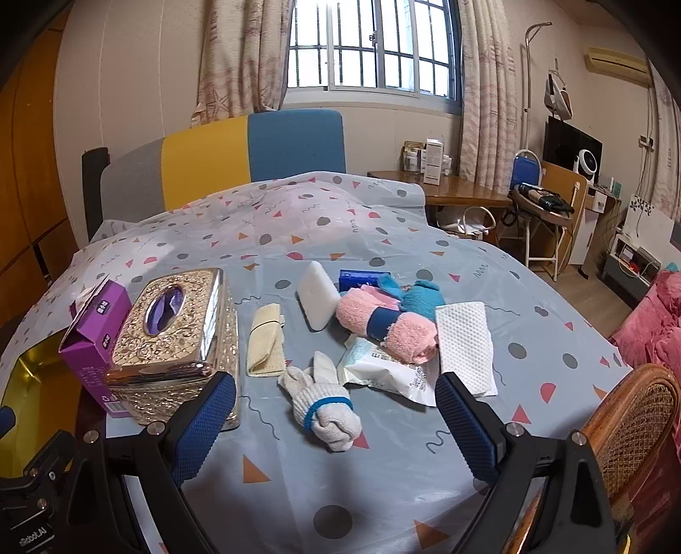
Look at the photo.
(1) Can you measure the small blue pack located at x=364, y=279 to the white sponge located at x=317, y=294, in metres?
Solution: ~0.069 m
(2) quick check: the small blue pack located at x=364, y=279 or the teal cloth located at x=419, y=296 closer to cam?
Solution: the teal cloth
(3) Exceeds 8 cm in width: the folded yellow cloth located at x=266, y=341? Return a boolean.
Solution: false
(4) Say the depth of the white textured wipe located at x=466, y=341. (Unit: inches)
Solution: ~10.0 in
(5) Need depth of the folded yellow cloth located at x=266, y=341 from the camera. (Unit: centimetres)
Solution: ~30.2 cm
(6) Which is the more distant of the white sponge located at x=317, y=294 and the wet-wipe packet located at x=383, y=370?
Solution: the white sponge
